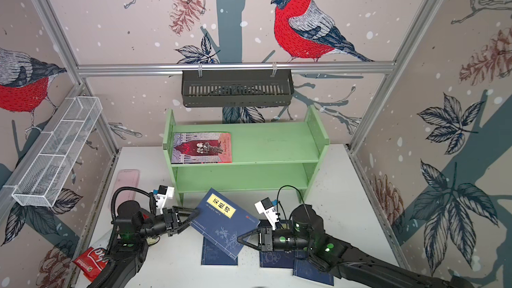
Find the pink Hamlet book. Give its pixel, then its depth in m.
(186, 148), 0.838 m
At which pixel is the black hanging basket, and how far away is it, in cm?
(210, 90), 107.3 cm
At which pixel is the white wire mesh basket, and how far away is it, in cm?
(40, 186), 70.4 cm
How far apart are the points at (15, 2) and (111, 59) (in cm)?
29.4
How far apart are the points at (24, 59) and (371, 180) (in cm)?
135.8
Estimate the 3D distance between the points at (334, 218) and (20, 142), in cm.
109.1
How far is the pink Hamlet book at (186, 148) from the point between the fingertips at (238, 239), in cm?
33.9
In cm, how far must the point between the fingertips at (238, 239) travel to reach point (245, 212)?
7.9
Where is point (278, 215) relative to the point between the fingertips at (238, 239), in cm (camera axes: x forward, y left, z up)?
-1.2, -11.1, 7.0
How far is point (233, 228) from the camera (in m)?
0.726
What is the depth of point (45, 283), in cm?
79.4
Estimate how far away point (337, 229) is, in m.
0.953
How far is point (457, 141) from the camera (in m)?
0.695
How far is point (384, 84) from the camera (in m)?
0.985
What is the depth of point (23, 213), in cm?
71.8
